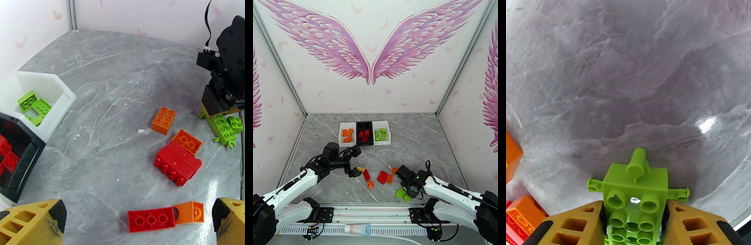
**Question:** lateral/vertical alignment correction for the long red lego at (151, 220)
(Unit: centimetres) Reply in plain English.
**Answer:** Shift it 1.4 cm right and 12.6 cm down.

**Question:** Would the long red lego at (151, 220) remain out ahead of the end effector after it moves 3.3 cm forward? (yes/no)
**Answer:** Yes.

